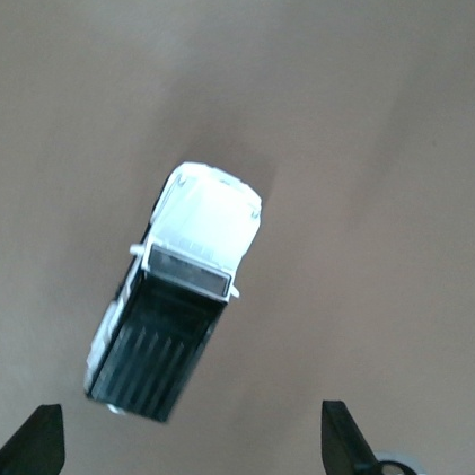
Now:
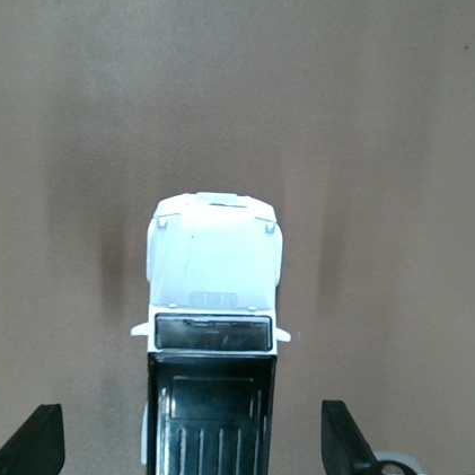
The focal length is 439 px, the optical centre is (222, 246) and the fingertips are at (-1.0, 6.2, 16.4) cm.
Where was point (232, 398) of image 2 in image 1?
[186, 319]
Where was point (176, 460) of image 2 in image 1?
[130, 349]
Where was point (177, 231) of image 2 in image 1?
[189, 191]
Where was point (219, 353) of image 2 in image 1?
[188, 287]
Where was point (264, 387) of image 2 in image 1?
[210, 319]
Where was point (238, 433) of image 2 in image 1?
[180, 344]
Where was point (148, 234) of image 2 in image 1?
[166, 184]
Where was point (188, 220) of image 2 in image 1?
[200, 186]
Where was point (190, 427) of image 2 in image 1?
[149, 329]
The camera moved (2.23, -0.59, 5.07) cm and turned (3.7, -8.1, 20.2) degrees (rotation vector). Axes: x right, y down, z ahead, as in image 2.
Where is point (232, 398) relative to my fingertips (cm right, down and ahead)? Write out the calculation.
Match in image 1: (186, 319)
Lens distortion: small
With the camera's turn undone = (186, 319) rotated by (-3.7, 8.1, -20.2) degrees = (280, 345)
Parallax in y = 345 - 398 = -53 px
Pixels from centre = 345 - 246 = 99 px
Depth = (focal length · move down - pixels from centre · move ahead) / parallax = (439 · (-0.59) - 99 · 5.07) / (-53) = (-259.01 - 501.93) / (-53) = -760.94 / (-53) = 14.4 cm
Right of the camera = (x - centre x) · depth / focal length = (232 - 222) · 14.4 / 439 = 0.3 cm
Down from the camera = (y - centre y) · depth / focal length = (398 - 246) · 14.4 / 439 = 5.0 cm
Offset = (right, down, depth) - fingertips = (0.3, 5.0, 14.4) - (-1.0, 6.2, 16.4) = (1.3, -1.2, -2.0) cm
Between the fingers? maybe
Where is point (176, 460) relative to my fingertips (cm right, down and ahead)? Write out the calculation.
Match in image 1: (130, 349)
Lens distortion: small
With the camera's turn undone = (130, 349) rotated by (-3.7, 8.1, -20.2) degrees = (237, 392)
Parallax in y = 392 - 460 = -68 px
Pixels from centre = 392 - 246 = 146 px
Depth = (focal length · move down - pixels from centre · move ahead) / parallax = (439 · (-0.59) - 146 · 5.07) / (-68) = (-259.01 - 740.22) / (-68) = -999.23 / (-68) = 14.7 cm
Right of the camera = (x - centre x) · depth / focal length = (176 - 222) · 14.7 / 439 = -1.5 cm
Down from the camera = (y - centre y) · depth / focal length = (460 - 246) · 14.7 / 439 = 7.2 cm
Offset = (right, down, depth) - fingertips = (-1.5, 7.2, 14.7) - (-1.0, 6.2, 16.4) = (-0.5, 1.0, -1.7) cm
Between the fingers? yes
